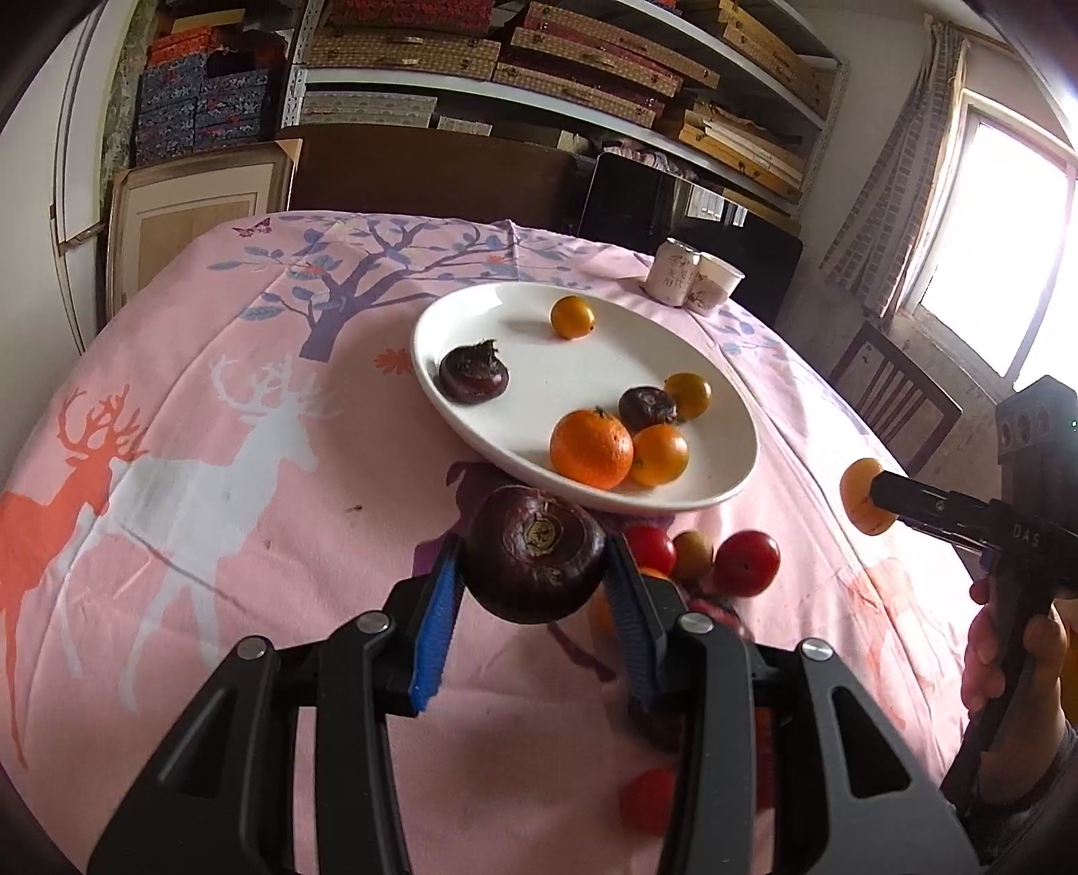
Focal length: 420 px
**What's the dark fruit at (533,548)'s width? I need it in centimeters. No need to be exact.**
Just about 4 cm.

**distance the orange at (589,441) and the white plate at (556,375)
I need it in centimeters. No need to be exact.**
Roughly 12 cm.

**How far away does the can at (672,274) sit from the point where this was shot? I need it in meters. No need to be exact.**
Estimated at 0.52 m.

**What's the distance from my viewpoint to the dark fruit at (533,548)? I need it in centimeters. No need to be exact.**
It's roughly 11 cm from the lens.

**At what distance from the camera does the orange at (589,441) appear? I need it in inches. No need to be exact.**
It's 8 in away.

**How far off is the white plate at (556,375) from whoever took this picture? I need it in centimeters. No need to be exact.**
The white plate at (556,375) sits about 31 cm away.

